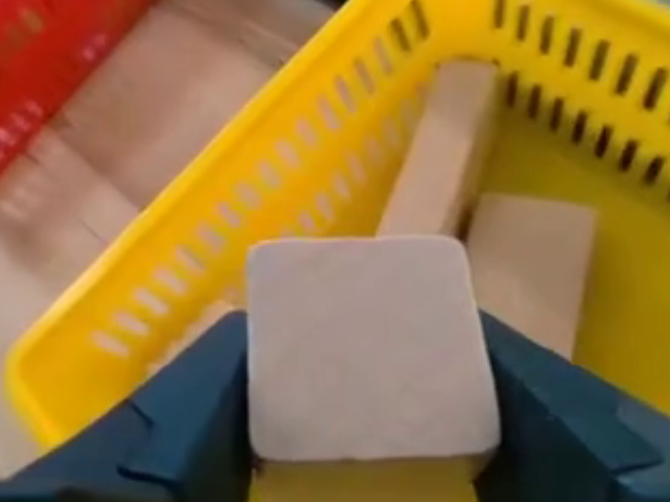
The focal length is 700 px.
more remote of the surface at column 310, row 20 and the surface at column 529, row 301 ... the surface at column 310, row 20
distance camera to the surface at column 615, row 470 ... 6.4 cm
the surface at column 243, row 380 distance from lens ... 8.5 cm
